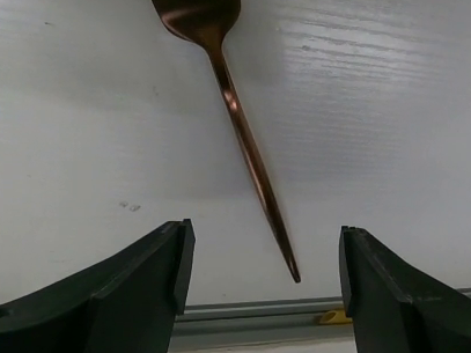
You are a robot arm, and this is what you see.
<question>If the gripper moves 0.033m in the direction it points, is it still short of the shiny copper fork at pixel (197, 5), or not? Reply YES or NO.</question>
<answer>YES</answer>
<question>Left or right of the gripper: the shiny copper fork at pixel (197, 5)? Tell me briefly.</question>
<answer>Left, that's it.</answer>
